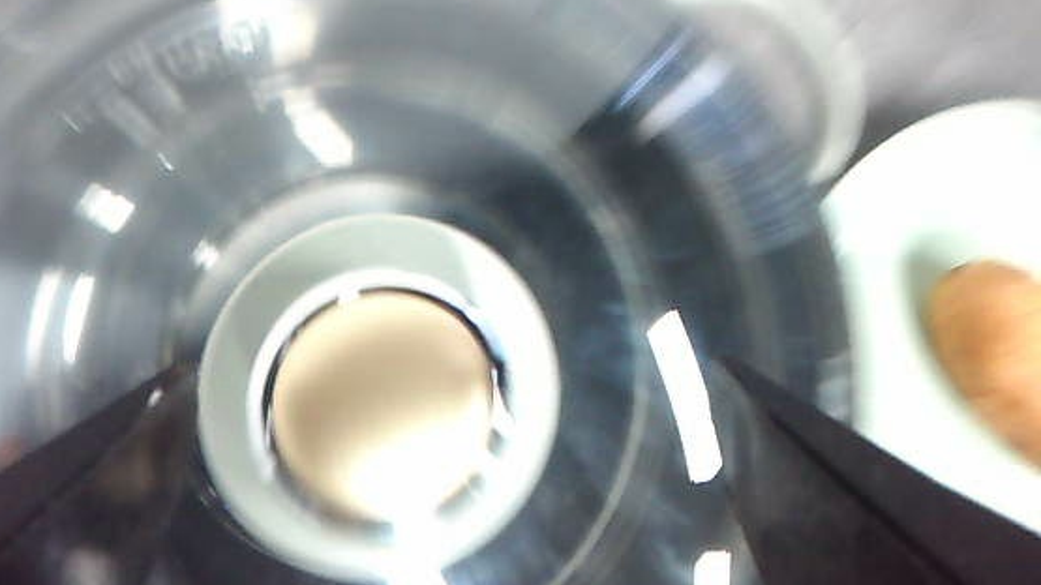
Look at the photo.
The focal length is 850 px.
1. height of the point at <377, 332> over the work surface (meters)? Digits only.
0.198
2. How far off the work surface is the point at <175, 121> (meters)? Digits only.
0.085
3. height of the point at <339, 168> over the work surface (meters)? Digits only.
0.043
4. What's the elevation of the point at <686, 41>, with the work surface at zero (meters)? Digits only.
0.141
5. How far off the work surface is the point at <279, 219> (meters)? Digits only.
0.041
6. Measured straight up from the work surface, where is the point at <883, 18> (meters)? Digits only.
0.000
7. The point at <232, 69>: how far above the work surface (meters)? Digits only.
0.095
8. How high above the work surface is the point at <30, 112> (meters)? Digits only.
0.132
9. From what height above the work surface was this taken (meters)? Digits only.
0.349
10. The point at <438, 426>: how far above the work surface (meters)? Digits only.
0.197
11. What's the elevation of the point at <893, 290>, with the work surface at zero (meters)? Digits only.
0.000
